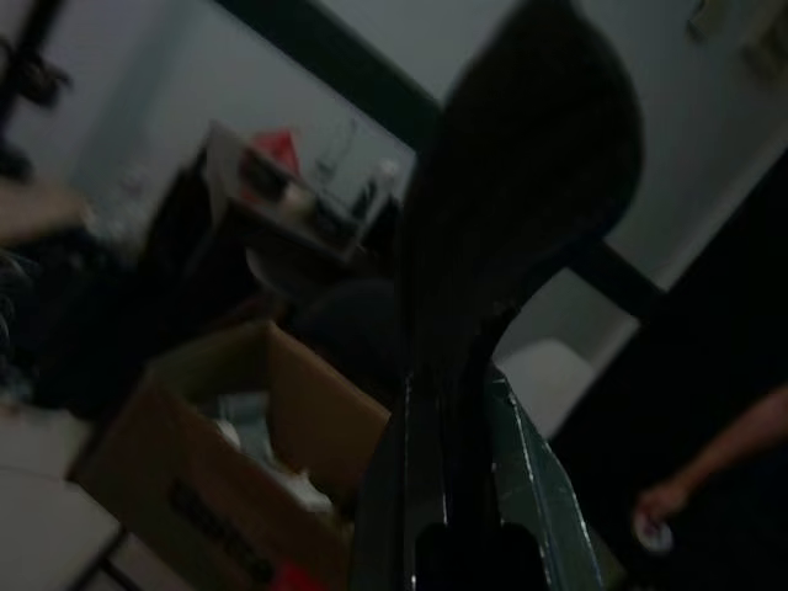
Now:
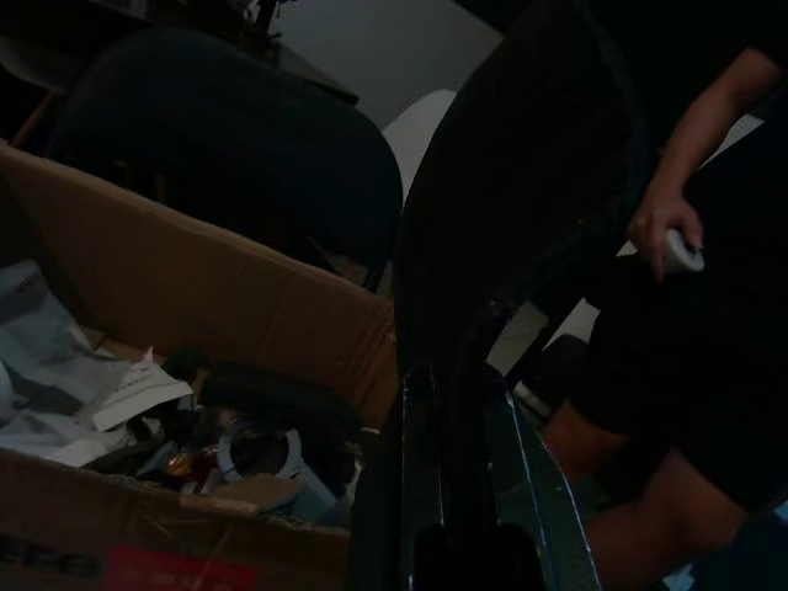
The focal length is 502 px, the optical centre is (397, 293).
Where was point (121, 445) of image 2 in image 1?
hidden
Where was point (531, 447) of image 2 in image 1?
on the gripper
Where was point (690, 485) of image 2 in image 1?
out of view
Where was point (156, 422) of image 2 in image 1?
hidden
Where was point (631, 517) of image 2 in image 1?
out of view
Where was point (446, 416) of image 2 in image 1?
on the gripper
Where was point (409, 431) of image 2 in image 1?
on the gripper
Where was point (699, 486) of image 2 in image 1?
out of view
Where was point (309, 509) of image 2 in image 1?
out of view
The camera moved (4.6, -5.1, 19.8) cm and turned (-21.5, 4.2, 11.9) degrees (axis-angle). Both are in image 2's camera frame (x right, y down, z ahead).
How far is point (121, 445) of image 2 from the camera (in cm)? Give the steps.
Same point in image 1: hidden, so can't triangulate
Depth by eye: about 41.1 cm
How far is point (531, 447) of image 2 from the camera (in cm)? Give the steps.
Same point in image 1: it moves with the camera, so can't triangulate
Depth by eye: about 7.5 cm
